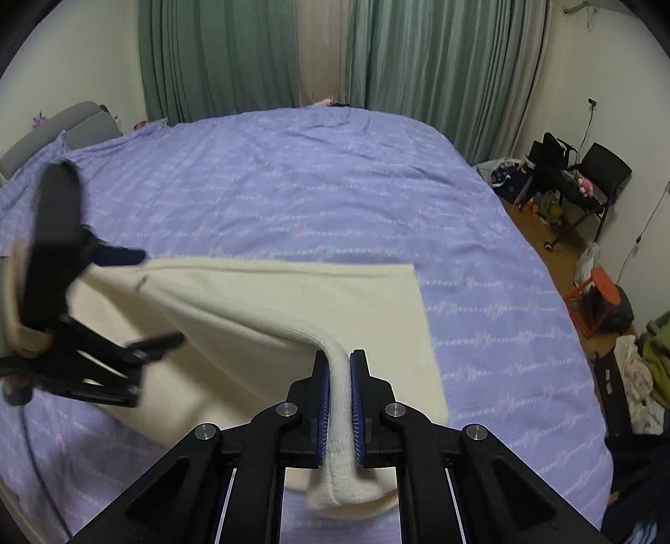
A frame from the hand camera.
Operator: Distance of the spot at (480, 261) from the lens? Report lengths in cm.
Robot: about 42.7 centimetres
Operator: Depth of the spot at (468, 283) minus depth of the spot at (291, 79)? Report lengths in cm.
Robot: about -120.0 centimetres
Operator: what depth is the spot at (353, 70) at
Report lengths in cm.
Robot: about 152.1 centimetres
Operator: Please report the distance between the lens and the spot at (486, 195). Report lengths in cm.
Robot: about 63.7 centimetres
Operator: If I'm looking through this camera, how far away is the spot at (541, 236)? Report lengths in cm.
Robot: about 146.4 centimetres
